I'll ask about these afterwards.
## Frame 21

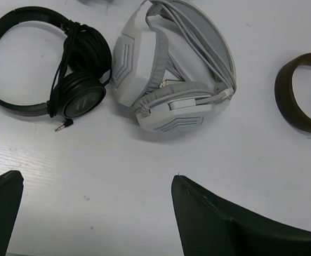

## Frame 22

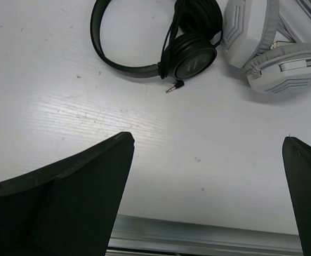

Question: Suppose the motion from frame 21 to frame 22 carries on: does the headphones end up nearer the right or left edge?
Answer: Right.

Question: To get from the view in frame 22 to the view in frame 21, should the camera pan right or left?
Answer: Right.

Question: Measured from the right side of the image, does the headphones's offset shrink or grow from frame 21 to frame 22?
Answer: Shrink.

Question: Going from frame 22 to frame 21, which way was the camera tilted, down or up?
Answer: Up.

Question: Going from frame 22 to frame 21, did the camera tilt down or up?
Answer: Up.

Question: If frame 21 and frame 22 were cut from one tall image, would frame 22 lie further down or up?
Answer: Down.

